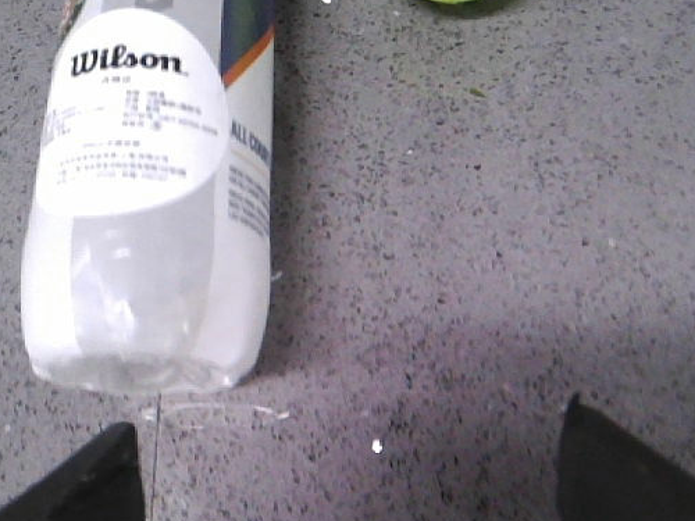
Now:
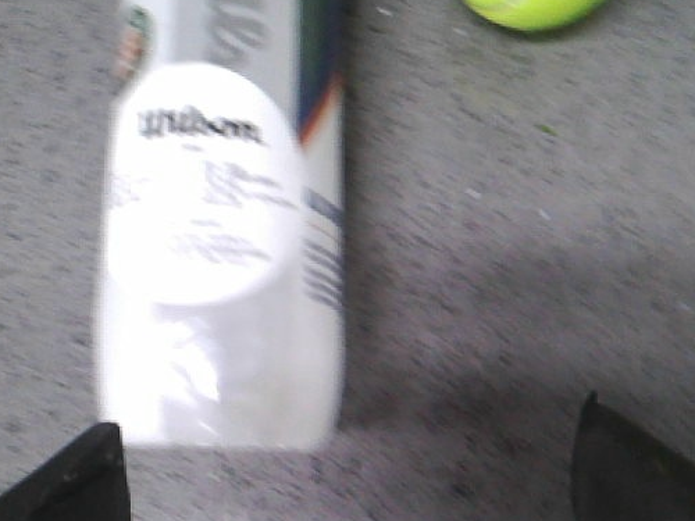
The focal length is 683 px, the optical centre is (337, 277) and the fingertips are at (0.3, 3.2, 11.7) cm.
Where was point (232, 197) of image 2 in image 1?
[153, 120]
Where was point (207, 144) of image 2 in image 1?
[133, 75]
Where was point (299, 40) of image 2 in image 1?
out of view
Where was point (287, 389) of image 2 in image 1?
[205, 298]
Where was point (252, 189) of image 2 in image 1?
[172, 113]
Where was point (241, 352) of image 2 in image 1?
[157, 261]
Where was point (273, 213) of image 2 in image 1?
[191, 134]
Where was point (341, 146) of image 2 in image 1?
[272, 95]
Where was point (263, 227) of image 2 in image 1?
[181, 146]
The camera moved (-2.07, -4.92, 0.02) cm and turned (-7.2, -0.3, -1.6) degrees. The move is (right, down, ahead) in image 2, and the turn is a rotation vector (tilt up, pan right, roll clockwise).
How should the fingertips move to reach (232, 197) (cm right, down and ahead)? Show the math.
Same point in image 1: (153, 120)
Lens distortion: small
With the camera's turn undone = (153, 120) rotated by (7.2, 0.3, 1.6) degrees = (156, 21)
Disparity in y = 21 - 197 = -176 px
Pixels from centre = 21 - 277 = -256 px
Depth = (focal length * move down - pixels from centre * move ahead) / disparity = (683 * (-4.92) - (-256) * 0.02) / (-176) = (-3360.36 - (-5.12)) / (-176) = -3355.24 / (-176) = 19.1 cm
Right of the camera = (x - centre x) * depth / focal length = (232 - 337) * 19.1 / 683 = -2.9 cm
Down from the camera = (y - centre y) * depth / focal length = (197 - 277) * 19.1 / 683 = -2.2 cm
Offset = (right, down, depth) - fingertips = (-2.9, -2.2, 19.1) - (0.3, 3.2, 11.7) = (-3.2, -5.4, 7.4) cm
Between the fingers? no
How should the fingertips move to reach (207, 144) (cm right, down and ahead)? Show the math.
Same point in image 1: (133, 75)
Lens distortion: small
With the camera's turn undone = (133, 75) rotated by (7.2, 0.3, 1.6) degrees = (135, -28)
Disparity in y = -28 - 144 = -172 px
Pixels from centre = -28 - 277 = -305 px
Depth = (focal length * move down - pixels from centre * move ahead) / disparity = (683 * (-4.92) - (-305) * 0.02) / (-172) = (-3360.36 - (-6.1)) / (-172) = -3354.26 / (-172) = 19.5 cm
Right of the camera = (x - centre x) * depth / focal length = (207 - 337) * 19.5 / 683 = -3.7 cm
Down from the camera = (y - centre y) * depth / focal length = (144 - 277) * 19.5 / 683 = -3.8 cm
Offset = (right, down, depth) - fingertips = (-3.7, -3.8, 19.5) - (0.3, 3.2, 11.7) = (-4.0, -7.0, 7.8) cm
Between the fingers? no
